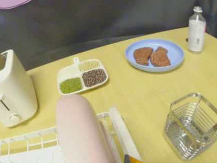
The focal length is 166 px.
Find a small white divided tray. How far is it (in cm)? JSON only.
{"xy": [82, 76], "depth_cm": 53.6}
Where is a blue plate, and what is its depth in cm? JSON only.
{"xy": [150, 68], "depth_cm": 49.8}
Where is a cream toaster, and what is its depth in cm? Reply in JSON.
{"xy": [5, 93], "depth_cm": 35.2}
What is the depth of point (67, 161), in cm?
9.6
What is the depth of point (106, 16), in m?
0.688
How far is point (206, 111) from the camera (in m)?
0.366
